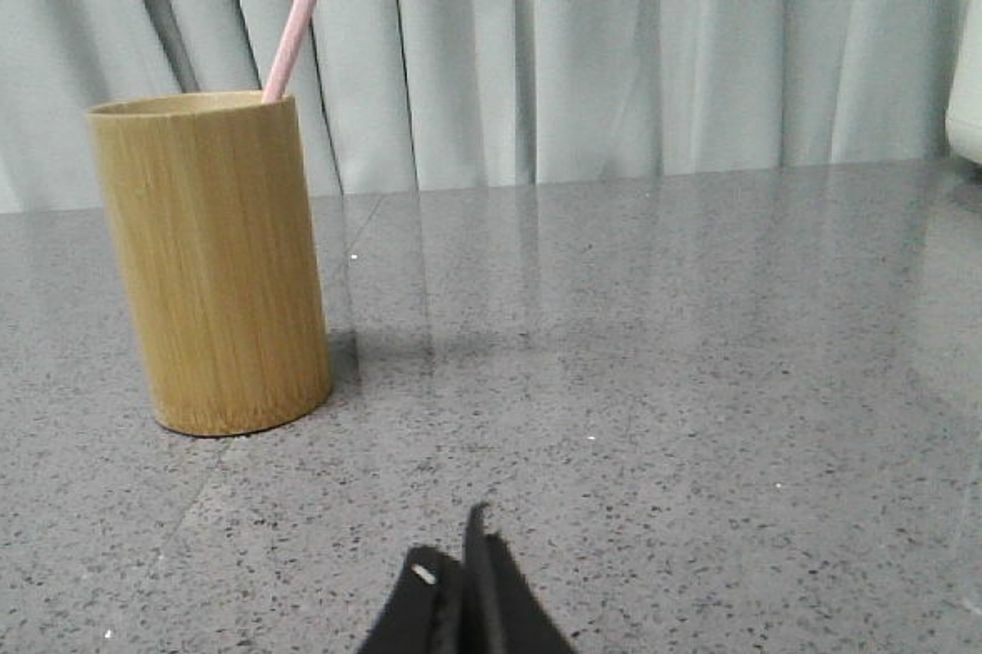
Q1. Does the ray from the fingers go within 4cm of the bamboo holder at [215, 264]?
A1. No.

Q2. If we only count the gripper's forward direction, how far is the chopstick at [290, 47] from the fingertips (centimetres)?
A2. 23.9cm.

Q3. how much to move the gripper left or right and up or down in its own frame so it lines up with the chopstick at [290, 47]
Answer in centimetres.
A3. 6.3cm to the left, 7.9cm up.

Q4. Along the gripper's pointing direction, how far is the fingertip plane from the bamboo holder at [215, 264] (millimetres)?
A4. 213mm.

